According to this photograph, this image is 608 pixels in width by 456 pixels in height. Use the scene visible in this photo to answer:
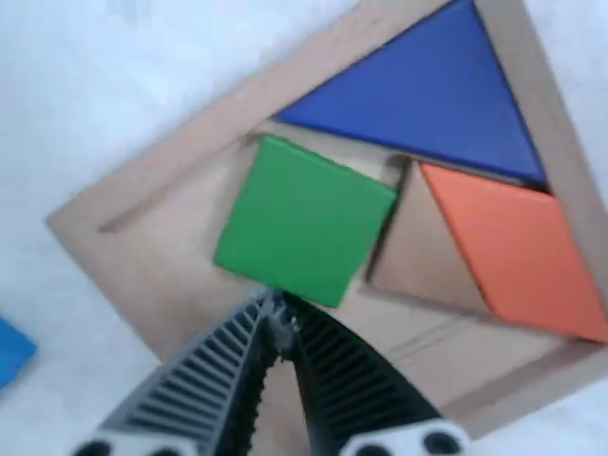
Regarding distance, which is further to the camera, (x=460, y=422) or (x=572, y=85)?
(x=460, y=422)

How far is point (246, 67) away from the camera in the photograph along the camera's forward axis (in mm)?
106

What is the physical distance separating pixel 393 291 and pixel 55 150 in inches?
3.89

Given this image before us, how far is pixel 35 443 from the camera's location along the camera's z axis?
140 millimetres

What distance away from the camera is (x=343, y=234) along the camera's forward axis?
109mm

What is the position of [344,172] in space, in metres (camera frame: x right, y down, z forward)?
(0.010, -0.014, 0.104)

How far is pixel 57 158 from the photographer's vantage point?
0.371 ft

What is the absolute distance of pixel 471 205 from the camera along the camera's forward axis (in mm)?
106

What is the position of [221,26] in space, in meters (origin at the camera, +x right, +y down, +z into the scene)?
(-0.020, -0.049, 0.104)

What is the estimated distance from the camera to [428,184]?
10.5cm

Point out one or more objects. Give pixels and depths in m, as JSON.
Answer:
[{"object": "orange parallelogram", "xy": [518, 252], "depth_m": 0.110}, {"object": "blue triangle", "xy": [427, 94], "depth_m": 0.099}, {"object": "green square", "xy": [304, 219], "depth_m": 0.108}, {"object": "square wooden tray", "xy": [143, 181], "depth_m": 0.109}]

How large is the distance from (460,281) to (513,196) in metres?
0.025

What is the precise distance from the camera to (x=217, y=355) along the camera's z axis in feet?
0.316

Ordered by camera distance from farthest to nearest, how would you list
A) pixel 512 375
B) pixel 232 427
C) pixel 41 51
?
pixel 512 375, pixel 41 51, pixel 232 427

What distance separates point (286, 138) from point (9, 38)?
72mm

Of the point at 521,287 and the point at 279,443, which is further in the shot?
the point at 279,443

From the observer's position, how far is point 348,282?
114mm

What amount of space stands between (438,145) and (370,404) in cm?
6.0
